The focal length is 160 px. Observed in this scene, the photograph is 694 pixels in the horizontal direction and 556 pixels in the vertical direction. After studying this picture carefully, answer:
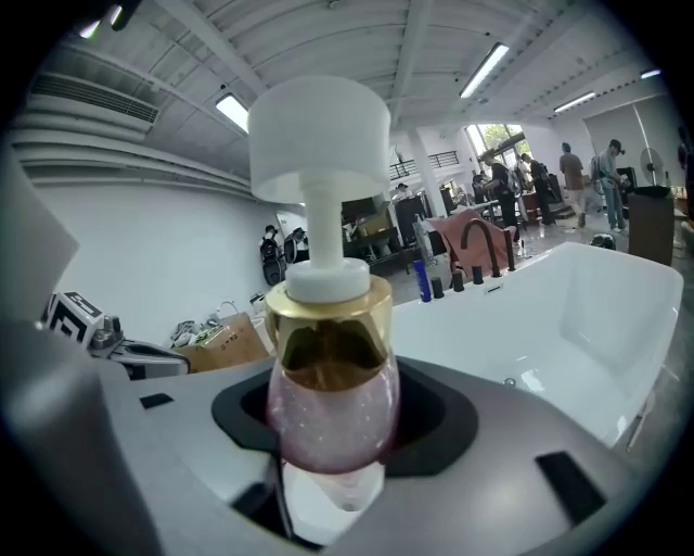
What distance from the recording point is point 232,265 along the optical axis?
237.7cm

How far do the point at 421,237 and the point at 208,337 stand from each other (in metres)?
3.185

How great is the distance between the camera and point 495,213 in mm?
2802

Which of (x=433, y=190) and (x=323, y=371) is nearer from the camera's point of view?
(x=323, y=371)

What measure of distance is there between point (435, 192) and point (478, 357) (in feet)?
10.288

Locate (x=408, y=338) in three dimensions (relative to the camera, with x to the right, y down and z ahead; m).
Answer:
(0.272, 0.278, 0.674)

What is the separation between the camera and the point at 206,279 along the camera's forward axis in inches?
71.53

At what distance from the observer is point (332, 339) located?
2.38 inches

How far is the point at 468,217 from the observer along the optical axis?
1.093 meters

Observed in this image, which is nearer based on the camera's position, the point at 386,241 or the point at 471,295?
the point at 471,295

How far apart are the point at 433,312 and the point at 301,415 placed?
0.709 metres

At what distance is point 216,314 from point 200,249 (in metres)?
0.987

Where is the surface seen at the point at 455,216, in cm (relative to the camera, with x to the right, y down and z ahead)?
(91.6, -49.4, 118.3)

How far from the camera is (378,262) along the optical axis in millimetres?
2928

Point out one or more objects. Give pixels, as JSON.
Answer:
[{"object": "bottle", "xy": [331, 417]}, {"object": "tub", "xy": [585, 293]}]

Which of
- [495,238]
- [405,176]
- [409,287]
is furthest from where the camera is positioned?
[405,176]

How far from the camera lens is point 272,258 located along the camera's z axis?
3.113m

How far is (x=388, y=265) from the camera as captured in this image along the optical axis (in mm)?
3470
